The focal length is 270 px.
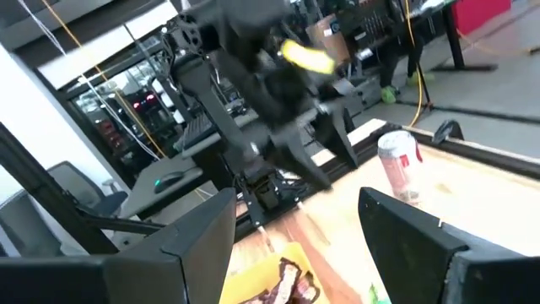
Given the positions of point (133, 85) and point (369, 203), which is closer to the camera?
point (369, 203)

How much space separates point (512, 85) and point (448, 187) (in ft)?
7.786

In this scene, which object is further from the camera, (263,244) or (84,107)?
(84,107)

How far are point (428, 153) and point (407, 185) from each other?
174 mm

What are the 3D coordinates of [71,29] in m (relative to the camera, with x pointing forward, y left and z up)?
(2.762, 2.089, 1.255)

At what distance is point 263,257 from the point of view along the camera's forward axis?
21.93 inches

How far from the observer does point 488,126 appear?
190.5 cm

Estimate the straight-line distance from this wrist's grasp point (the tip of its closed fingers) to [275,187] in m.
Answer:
0.575

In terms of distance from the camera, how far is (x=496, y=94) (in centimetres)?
215.8

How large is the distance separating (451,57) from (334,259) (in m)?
3.620

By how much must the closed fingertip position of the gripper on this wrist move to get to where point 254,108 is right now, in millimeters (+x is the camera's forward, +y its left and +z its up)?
(198, 34, 67)

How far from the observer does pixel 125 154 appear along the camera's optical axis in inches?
134.37

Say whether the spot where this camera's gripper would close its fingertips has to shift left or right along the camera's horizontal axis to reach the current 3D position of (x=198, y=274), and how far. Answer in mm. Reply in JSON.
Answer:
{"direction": "left", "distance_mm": 29}

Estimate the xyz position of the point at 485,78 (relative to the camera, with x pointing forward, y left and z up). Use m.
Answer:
(2.454, -1.914, 0.670)

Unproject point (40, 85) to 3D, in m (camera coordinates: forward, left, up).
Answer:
(2.870, 2.494, 0.703)

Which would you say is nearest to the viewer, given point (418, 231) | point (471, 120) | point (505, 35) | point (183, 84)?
point (418, 231)

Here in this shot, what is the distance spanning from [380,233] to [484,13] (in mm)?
4601

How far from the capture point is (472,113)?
2.119 metres

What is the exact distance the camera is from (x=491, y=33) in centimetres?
323.6

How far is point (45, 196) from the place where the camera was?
0.517 m

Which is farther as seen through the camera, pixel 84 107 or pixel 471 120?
pixel 84 107

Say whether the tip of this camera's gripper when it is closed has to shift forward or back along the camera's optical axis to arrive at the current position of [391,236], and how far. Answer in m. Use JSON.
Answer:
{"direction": "back", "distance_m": 0.028}

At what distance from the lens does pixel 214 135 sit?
1056mm

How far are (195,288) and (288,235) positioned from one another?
0.537 metres

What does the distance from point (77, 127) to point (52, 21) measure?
1.091 meters

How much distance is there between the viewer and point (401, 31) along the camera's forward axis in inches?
87.12

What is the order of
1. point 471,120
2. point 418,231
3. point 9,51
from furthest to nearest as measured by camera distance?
point 9,51 > point 471,120 > point 418,231
